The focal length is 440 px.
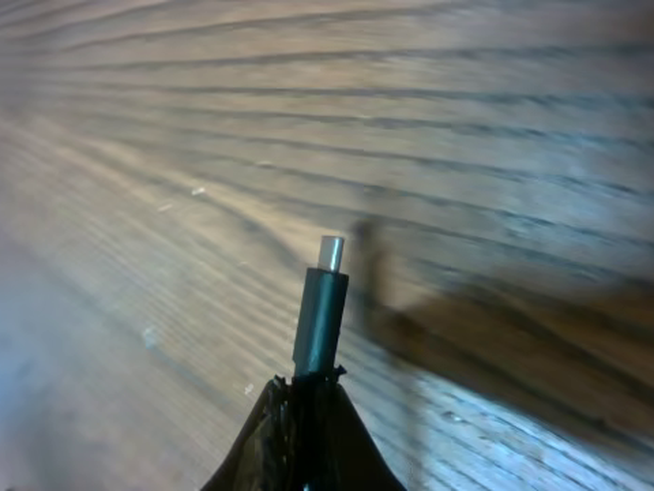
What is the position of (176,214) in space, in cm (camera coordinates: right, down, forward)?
(-4.9, -1.0, 14.4)

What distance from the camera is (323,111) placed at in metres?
0.101

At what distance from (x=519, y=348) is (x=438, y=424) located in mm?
29

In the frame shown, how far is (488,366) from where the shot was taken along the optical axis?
0.304 ft

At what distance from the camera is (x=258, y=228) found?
0.403 ft

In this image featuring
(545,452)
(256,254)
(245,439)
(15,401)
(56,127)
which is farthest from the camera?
(15,401)

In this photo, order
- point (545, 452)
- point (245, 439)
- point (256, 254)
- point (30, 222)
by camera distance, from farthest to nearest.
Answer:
1. point (30, 222)
2. point (256, 254)
3. point (545, 452)
4. point (245, 439)

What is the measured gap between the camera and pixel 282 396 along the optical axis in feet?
0.273

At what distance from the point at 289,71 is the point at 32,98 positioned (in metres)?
0.144

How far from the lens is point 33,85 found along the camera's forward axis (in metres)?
0.181

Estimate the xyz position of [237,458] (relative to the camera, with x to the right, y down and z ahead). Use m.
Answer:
(-0.013, 0.030, 0.062)

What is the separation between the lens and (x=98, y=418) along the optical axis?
0.227 metres

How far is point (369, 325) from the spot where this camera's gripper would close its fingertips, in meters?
0.024

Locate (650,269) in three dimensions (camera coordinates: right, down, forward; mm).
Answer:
(52, 4, 72)

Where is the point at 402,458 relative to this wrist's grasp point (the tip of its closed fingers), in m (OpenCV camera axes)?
(0.022, 0.020, 0.018)

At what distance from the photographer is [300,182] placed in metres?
0.111

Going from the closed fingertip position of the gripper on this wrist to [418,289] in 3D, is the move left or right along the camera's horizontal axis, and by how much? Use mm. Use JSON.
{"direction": "right", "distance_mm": 23}

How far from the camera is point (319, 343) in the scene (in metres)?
0.087

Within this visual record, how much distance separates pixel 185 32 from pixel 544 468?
0.137m

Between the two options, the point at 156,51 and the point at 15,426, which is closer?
the point at 156,51

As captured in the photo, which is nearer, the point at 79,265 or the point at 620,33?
the point at 620,33

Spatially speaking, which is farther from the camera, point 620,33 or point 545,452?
point 545,452

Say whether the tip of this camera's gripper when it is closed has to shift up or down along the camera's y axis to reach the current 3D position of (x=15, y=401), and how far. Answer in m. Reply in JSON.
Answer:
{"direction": "down", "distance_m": 0.080}

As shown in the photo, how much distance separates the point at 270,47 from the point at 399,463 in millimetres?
109

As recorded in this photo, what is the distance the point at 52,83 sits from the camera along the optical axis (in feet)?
0.563

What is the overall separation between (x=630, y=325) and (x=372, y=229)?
0.051m

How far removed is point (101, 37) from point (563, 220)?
149 mm
